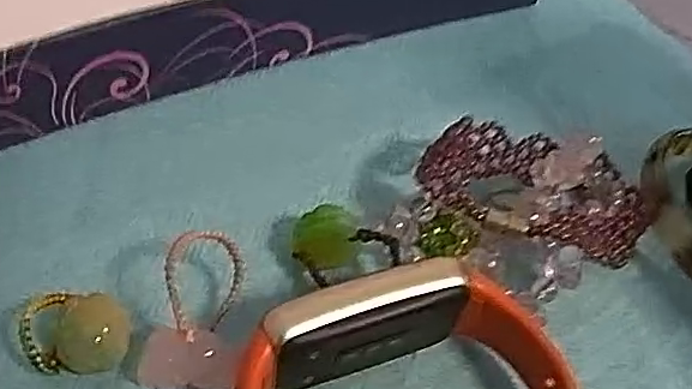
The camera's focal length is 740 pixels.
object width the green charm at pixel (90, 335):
0.6 inches
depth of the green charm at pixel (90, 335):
5.5 inches
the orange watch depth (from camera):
5.3 inches
